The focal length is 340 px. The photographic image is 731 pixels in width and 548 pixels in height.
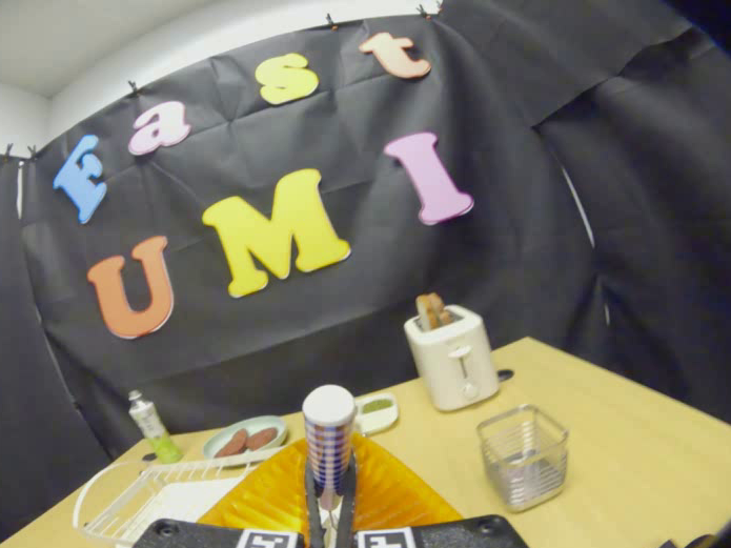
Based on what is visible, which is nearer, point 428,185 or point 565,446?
point 565,446

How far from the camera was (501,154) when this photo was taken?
0.87 meters

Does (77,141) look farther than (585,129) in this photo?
Yes

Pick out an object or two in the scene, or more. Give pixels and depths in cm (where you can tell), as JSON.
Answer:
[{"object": "little white dish", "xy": [377, 410], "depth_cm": 59.3}, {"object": "basket", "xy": [523, 455]}, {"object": "striped canister", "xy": [329, 442], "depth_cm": 8.2}, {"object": "orange plate", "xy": [385, 492]}, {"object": "rack", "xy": [143, 500], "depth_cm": 37.0}, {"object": "toaster", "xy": [452, 357], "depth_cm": 51.4}]

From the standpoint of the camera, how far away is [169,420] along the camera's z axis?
0.78 m

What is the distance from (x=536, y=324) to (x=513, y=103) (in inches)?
30.11

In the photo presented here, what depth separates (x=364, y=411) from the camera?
606mm

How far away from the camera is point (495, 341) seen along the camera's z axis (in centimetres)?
85.8

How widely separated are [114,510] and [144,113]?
1246mm

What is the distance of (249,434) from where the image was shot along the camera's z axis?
63.9cm

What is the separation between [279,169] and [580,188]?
84.8cm

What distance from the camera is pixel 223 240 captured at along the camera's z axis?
0.83m

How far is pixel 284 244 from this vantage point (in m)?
0.84

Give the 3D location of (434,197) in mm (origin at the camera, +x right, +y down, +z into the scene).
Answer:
(186, -235, 870)

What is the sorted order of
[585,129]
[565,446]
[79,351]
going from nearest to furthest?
[565,446] → [585,129] → [79,351]

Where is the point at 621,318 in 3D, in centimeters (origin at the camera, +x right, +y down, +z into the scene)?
(75.5, 12.2, 77.0)

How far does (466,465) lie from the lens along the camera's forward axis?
0.35 meters

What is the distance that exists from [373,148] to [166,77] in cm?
83.9
